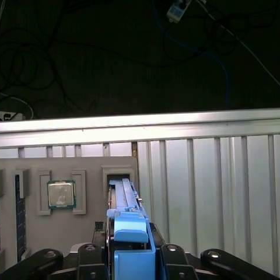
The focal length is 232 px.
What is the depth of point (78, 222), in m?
0.318
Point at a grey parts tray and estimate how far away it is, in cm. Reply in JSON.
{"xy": [85, 233], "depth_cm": 31.9}
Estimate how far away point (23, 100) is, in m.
1.144
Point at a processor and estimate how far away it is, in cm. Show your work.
Location: (61, 194)
Opposite edges: (61, 181), (62, 208)
Apparent size = √((62 − 61)² + (208 − 181)²) = 27 px
Actual size ≈ 3.7 cm
Depth = focal length × actual size ÷ apparent size = 232 × 3.7 ÷ 27 = 31.8 cm
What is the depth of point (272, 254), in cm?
33.6
